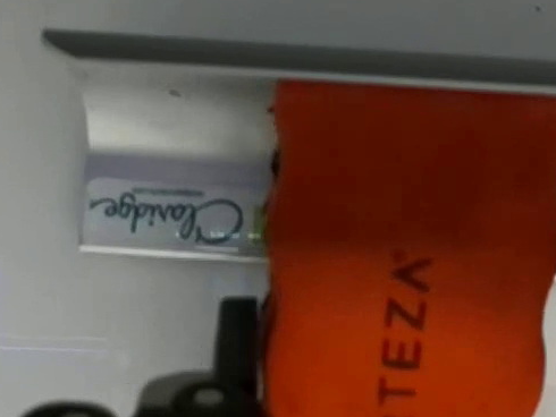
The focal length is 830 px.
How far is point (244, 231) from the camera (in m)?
0.20
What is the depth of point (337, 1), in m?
0.21
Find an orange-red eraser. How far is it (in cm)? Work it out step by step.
Position in the image: (415, 181)
Opposite edges: (266, 297), (542, 314)
Apparent span = √((542 − 266)² + (314 − 297)²) = 277 px
Actual span ≈ 5.1 cm
Depth = focal length × actual span / apparent span = 830 × 5.1 / 277 = 15.3 cm
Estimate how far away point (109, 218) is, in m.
0.20
